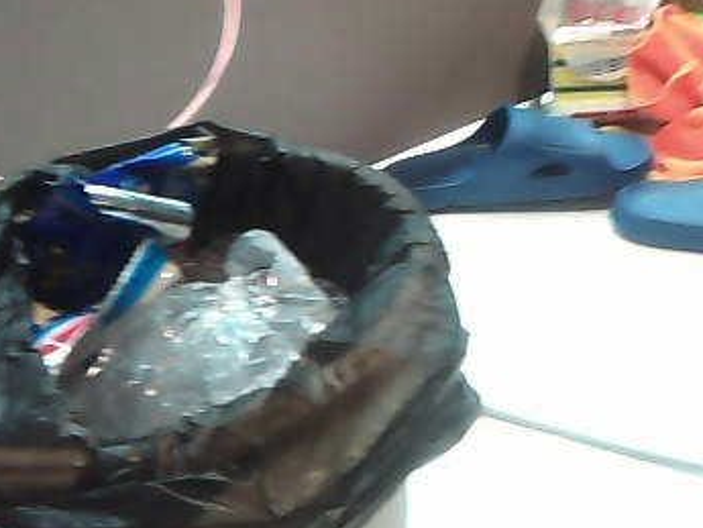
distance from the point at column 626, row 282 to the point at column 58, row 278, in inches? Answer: About 21.7 in
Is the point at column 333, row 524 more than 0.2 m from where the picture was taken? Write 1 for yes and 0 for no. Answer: 1
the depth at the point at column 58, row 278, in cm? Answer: About 39.8 cm
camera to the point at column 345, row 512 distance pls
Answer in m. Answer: About 0.298 m
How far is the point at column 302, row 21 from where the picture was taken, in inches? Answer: About 35.0 in
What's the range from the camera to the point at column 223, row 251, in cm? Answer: About 47.4 cm
